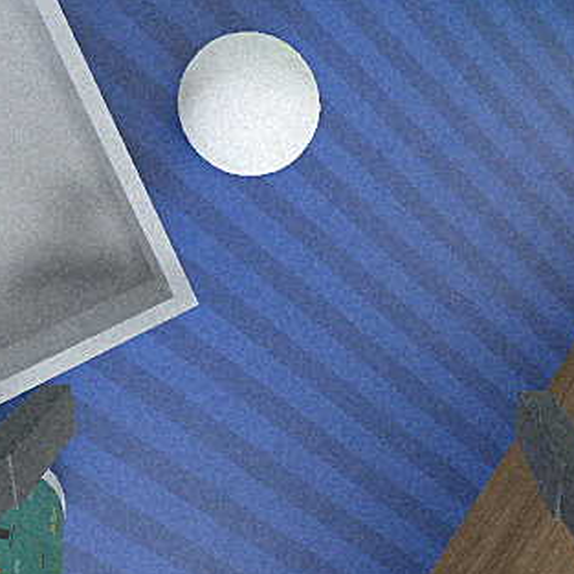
Could you check if the ball at x=248, y=103 is closer to the camera than 40 cm?
yes
Between the point at x=77, y=340 and the point at x=466, y=525, what's closest to the camera?
The nearer one is the point at x=77, y=340.
What's the distance to the point at x=160, y=193 from the camera position (centimetres)?
The depth is 30.3 cm.
Give me the depth of the point at x=321, y=39. (Unit: centimetres)
31.9 cm or so.
Say how far the ball at x=248, y=103 is from the point at x=50, y=103. (Unit: centimetres)
Roughly 10.1 cm.
the point at x=50, y=103 further than 20 cm from cam
yes
Now find how far the point at x=160, y=193 is from the point at x=466, y=525. (Unit: centimetres)
roughly 43.5 cm
